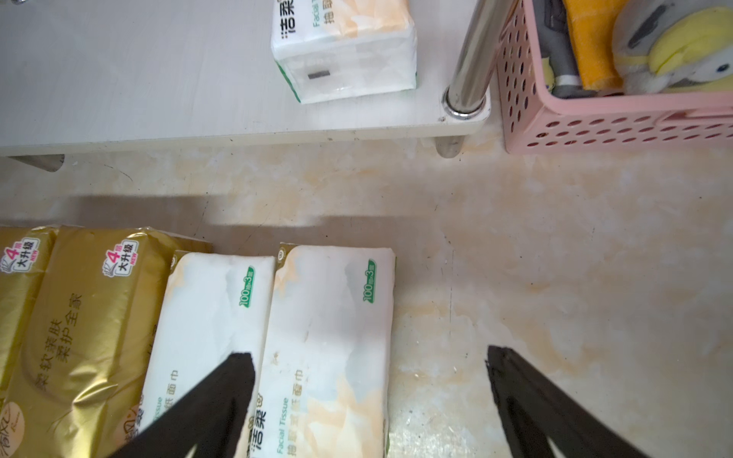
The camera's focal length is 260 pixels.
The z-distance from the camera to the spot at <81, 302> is 18.2 cm.
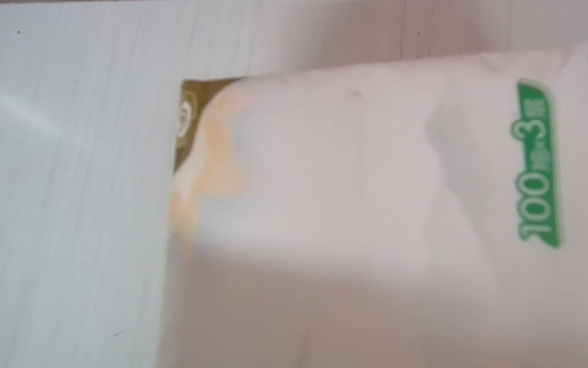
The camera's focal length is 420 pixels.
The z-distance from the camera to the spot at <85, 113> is 17.9 cm.
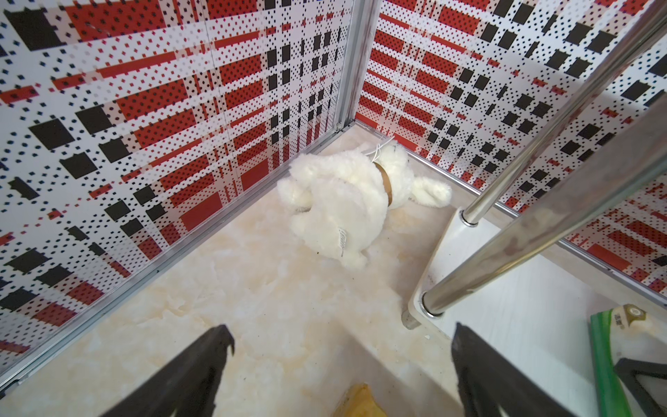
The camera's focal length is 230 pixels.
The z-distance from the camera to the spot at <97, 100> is 21.2 cm.
